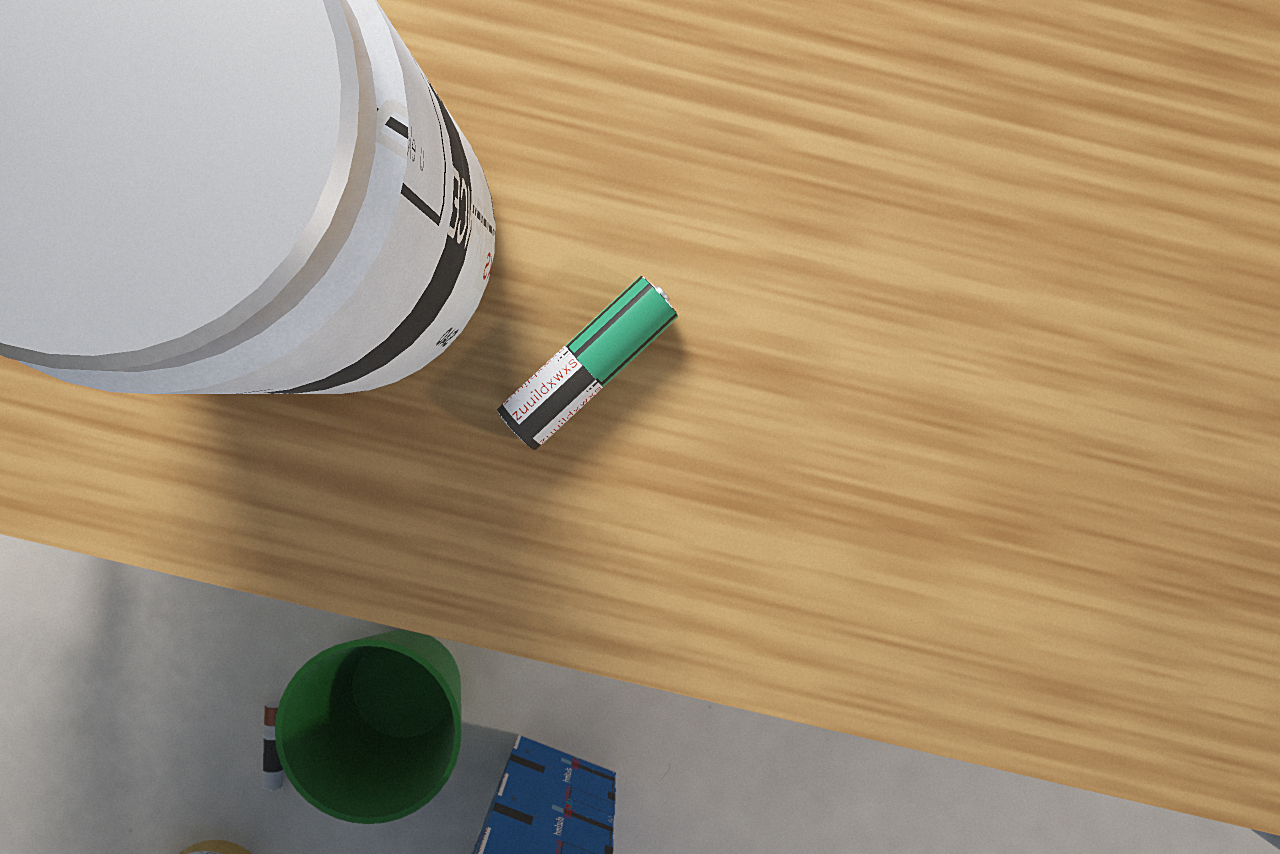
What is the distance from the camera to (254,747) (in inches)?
23.79

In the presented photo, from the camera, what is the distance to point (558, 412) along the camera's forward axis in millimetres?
280

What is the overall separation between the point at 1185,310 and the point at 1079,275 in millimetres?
29

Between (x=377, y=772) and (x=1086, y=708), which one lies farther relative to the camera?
(x=377, y=772)

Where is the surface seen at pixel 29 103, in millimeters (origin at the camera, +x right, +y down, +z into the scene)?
(-83, -44, 154)

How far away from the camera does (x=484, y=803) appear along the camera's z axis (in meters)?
0.606

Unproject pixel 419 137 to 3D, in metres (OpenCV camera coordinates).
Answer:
(-0.036, -0.047, 0.184)

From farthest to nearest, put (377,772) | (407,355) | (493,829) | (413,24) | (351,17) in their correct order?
(377,772) → (493,829) → (413,24) → (407,355) → (351,17)

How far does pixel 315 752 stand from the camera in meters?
0.545

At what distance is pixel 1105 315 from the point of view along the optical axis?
0.293 meters

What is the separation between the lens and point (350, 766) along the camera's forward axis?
0.559 meters

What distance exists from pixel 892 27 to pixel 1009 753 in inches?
7.52

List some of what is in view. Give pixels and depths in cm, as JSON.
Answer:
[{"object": "cup", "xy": [372, 726], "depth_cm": 60.0}]

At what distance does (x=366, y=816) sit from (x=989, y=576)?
345 mm

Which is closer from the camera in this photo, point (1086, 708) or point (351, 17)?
point (351, 17)

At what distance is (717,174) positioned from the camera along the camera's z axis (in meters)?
0.291

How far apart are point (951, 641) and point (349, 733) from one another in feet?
1.249

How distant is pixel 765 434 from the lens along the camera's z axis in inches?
11.54
